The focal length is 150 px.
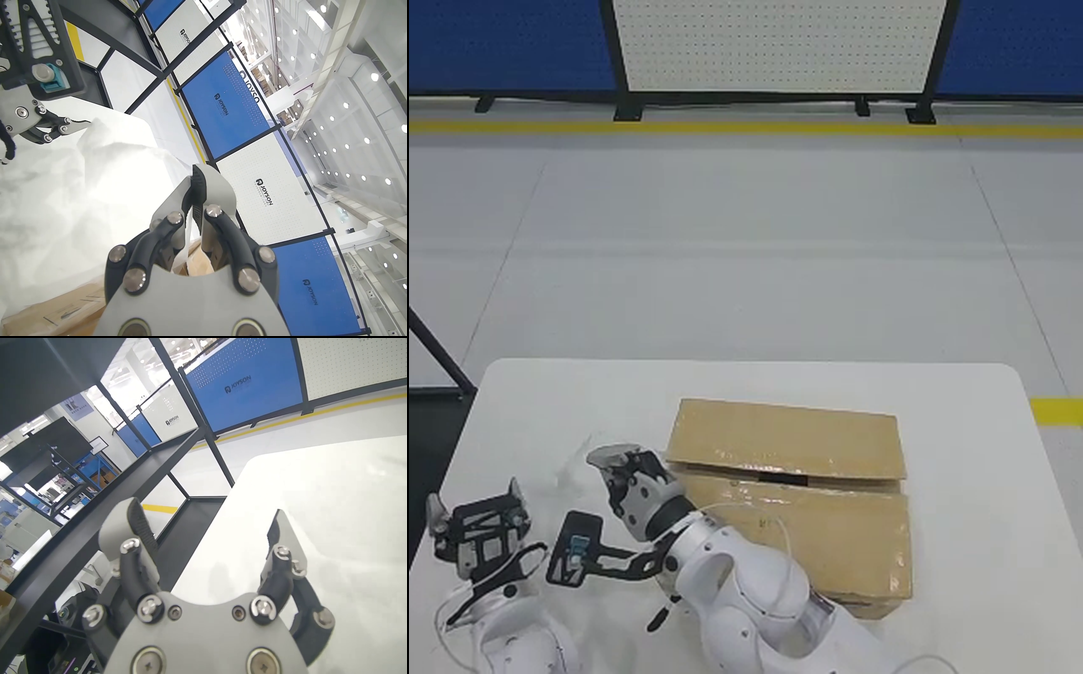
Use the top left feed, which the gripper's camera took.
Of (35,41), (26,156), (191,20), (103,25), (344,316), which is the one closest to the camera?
(35,41)

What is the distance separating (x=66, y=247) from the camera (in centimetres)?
25.4

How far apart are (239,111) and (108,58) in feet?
5.968

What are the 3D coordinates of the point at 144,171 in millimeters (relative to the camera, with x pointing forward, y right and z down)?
(465, -153, 7)

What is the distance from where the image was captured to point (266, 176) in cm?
208.6

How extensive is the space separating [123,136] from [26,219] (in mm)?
291

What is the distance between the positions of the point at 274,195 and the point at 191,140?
4.616ft

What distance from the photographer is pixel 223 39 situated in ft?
7.597

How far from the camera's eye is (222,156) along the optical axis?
7.746 feet

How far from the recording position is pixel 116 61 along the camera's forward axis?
64.06 inches

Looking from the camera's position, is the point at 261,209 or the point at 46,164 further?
the point at 261,209

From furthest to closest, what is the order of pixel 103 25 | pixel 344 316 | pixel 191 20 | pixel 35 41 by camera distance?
pixel 191 20, pixel 344 316, pixel 103 25, pixel 35 41

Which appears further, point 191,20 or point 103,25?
point 191,20

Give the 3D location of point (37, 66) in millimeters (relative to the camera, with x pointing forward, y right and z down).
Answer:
(101, -111, -73)

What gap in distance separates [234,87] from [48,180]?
2.465 metres

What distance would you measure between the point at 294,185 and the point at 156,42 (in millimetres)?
3435

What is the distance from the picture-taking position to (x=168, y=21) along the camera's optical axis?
2.733 metres

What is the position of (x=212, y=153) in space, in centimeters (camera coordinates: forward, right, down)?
(243.9, 25.5, -23.2)

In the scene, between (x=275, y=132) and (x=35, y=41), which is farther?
(x=275, y=132)

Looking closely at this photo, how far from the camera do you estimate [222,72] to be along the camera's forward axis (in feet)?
7.599

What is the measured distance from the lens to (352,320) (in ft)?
5.148

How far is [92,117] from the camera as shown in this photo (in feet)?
1.325

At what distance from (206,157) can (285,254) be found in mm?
1707
